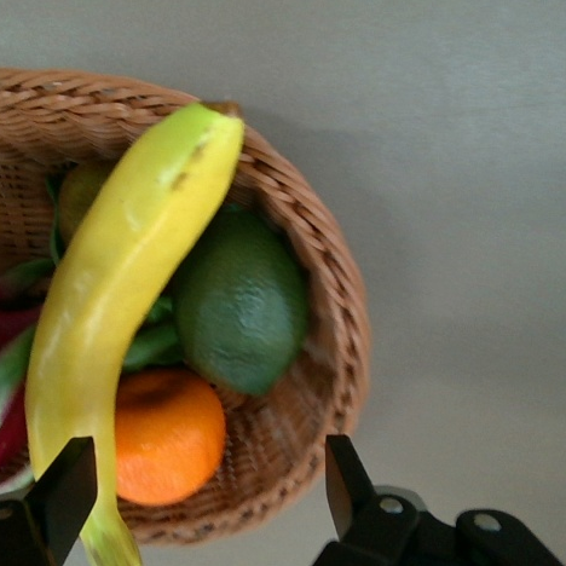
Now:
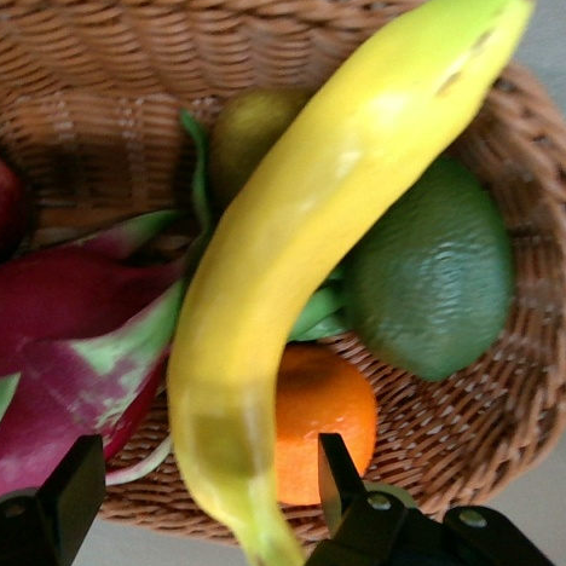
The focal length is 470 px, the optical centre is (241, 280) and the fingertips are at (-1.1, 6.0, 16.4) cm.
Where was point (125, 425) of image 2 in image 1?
out of view
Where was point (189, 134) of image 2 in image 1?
[50, 197]
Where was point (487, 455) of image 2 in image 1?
[303, 452]
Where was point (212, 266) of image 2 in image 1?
[44, 316]
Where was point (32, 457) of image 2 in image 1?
out of view
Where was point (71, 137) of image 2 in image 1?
out of view
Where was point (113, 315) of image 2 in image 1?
out of view
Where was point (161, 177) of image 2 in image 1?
[37, 230]
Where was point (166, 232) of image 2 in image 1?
[47, 275]
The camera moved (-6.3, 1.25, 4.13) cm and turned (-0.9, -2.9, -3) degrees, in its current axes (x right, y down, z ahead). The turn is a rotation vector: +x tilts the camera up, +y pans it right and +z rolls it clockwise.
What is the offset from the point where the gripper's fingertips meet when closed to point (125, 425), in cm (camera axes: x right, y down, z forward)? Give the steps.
Same point in image 1: out of view, so can't triangulate
Depth by eye ≈ 19.5 cm
Right of the camera = (x - centre x) × depth / focal length = (125 - 241) × 19.5 / 470 = -4.8 cm
Down from the camera = (y - centre y) × depth / focal length = (425 - 280) × 19.5 / 470 = 6.0 cm
Offset = (right, down, depth) - fingertips = (-4.8, 6.0, 19.5) - (-1.1, 6.0, 16.4) = (-3.7, 0.0, 3.1) cm
Would closing now pinch that exact spot? no
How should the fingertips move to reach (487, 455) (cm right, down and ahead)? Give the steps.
Same point in image 1: (303, 452)
Lens distortion: small
With the camera's turn undone = (303, 452) rotated by (0.9, 2.9, 3) degrees = (318, 449)
Shift in x = 318 - 487 = -169 px
Pixels from centre = 318 - 241 = 77 px
Depth = (focal length × move right - pixels from centre × move ahead) / shift = (470 × (-6.3) - 77 × 4.13) / (-169) = (-2961 - 318.01) / (-169) = -3279.01 / (-169) = 19.4 cm
Right of the camera ≈ 10.3 cm
Down from the camera ≈ 7.3 cm
Offset = (right, down, depth) - fingertips = (10.3, 7.3, 19.4) - (-1.1, 6.0, 16.4) = (11.4, 1.3, 3.0) cm
Would closing now pinch that exact spot? no
